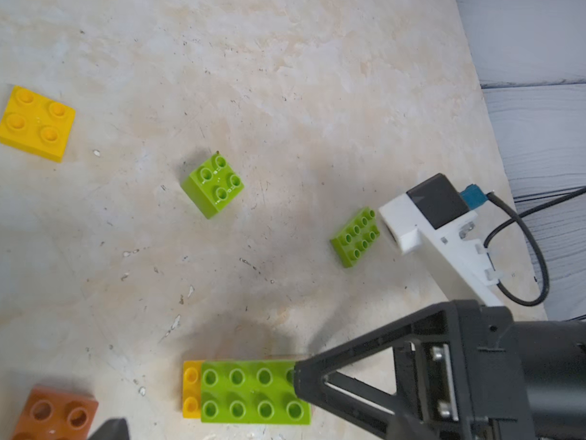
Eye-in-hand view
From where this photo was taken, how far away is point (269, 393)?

About 0.185 m.

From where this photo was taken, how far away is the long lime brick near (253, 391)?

About 0.185 m.

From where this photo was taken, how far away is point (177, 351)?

About 0.196 m.

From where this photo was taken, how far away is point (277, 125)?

About 0.308 m.

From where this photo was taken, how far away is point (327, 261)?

About 0.302 m.

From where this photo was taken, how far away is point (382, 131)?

About 0.419 m.

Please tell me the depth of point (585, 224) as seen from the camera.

About 0.589 m.

